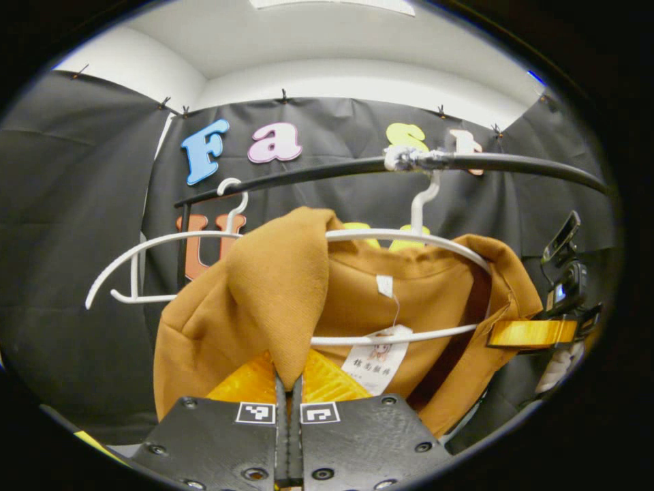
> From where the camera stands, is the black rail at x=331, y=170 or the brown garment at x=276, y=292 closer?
The brown garment.
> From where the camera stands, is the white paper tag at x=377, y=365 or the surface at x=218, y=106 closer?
The white paper tag at x=377, y=365.
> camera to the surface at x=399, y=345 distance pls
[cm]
15.7 centimeters.
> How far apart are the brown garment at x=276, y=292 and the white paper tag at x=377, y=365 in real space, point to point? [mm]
115 millimeters.
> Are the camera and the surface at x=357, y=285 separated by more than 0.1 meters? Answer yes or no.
Yes.
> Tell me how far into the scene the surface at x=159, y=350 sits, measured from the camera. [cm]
11.3 centimeters.
